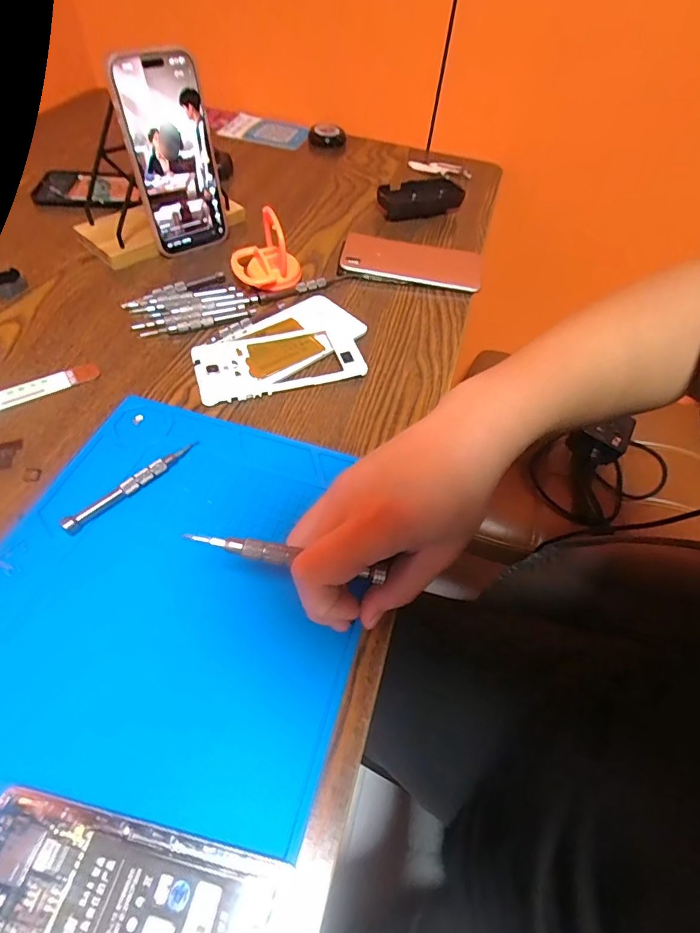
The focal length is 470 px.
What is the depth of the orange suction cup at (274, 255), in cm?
46.4
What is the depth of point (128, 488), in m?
0.318
